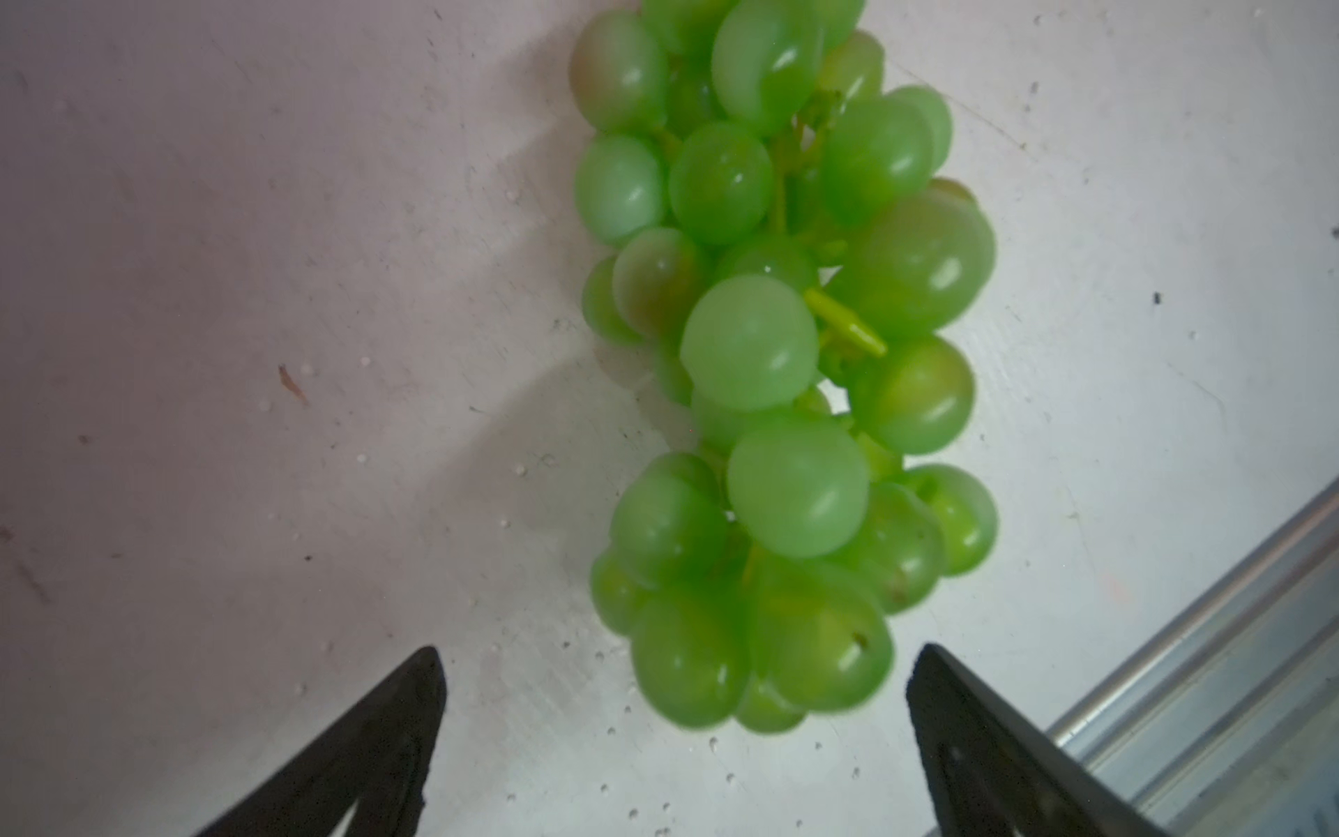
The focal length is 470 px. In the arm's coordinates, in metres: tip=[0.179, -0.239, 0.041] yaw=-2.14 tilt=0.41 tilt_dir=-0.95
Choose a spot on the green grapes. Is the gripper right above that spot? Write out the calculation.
Green grapes: at (783, 377)
Where the gripper would land: (647, 598)
Gap right in the image ≈ 0.011 m
Gap up in the image ≈ 0.058 m
Image right, in the arm's axes = (cos(yaw), sin(yaw)) = (cos(-2.14), sin(-2.14)) = (-0.539, -0.842)
Image up, in the arm's axes = (-sin(yaw), cos(yaw)) = (0.842, -0.539)
Move = gap right × image right + gap up × image up = 0.011 × (-0.539, -0.842) + 0.058 × (0.842, -0.539) = (0.043, -0.041) m
New position = tip + move = (0.179, -0.239) + (0.043, -0.041) = (0.222, -0.280) m
Distance to move = √(0.043² + (-0.041)²) = 0.059 m
Lined up (within 0.02 m)? 0.059 ≥ 0.02, so no
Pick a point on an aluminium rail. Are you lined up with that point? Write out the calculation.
Aluminium rail: at (1194, 689)
Where the gripper would land: (647, 598)
Gap right in the image ≈ 0.197 m
Gap up in the image ≈ -0.048 m
Image right, in the arm's axes = (cos(yaw), sin(yaw)) = (cos(-2.14), sin(-2.14)) = (-0.539, -0.842)
Image up, in the arm's axes = (-sin(yaw), cos(yaw)) = (0.842, -0.539)
Move = gap right × image right + gap up × image up = 0.197 × (-0.539, -0.842) + (-0.048) × (0.842, -0.539) = (-0.147, -0.140) m
New position = tip + move = (0.179, -0.239) + (-0.147, -0.140) = (0.032, -0.379) m
Distance to move = √((-0.147)² + (-0.140)²) = 0.203 m
Lined up (within 0.02 m)? 0.203 ≥ 0.02, so no
